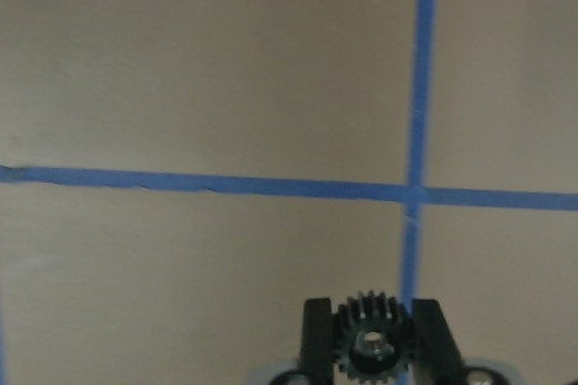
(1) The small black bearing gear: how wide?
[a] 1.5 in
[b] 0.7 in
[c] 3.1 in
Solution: [b]
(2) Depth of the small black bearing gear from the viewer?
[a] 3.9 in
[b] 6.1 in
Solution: [b]
